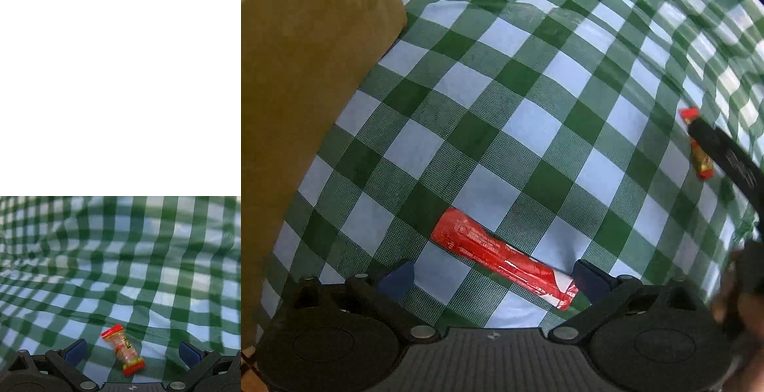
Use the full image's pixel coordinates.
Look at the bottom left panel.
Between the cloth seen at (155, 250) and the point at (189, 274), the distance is 76 mm.
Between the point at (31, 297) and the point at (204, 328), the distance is 315 mm.
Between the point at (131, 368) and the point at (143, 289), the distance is 143 mm.
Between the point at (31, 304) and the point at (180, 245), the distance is 302 mm.
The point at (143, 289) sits 258 mm from the camera.
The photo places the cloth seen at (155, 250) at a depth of 268 mm.
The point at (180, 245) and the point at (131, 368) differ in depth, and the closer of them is the point at (131, 368).
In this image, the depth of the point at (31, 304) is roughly 261 mm.
